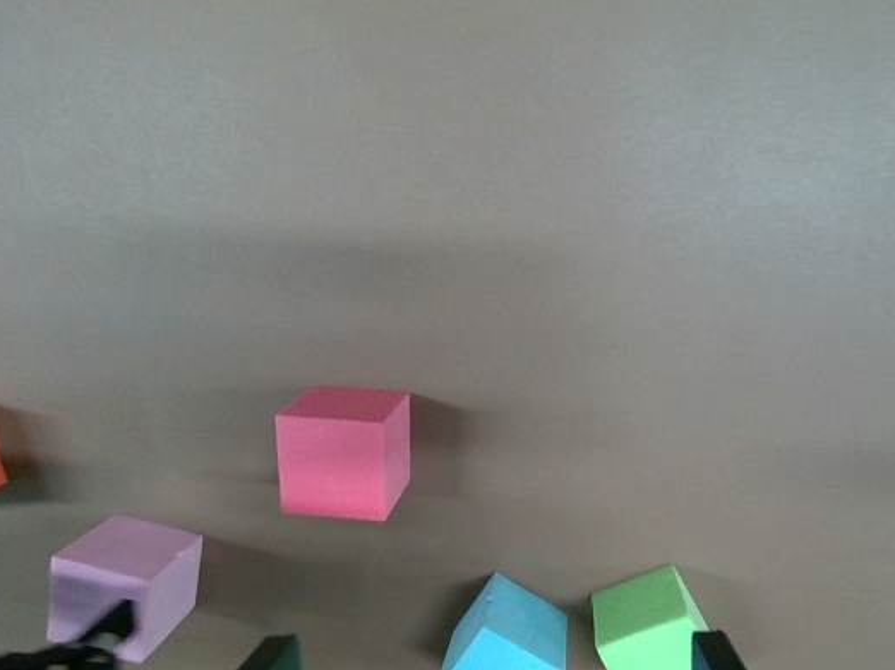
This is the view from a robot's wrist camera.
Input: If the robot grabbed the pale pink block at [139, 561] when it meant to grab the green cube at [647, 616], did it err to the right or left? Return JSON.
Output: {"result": "left"}
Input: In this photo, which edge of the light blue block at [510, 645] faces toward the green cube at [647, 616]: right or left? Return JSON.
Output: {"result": "right"}
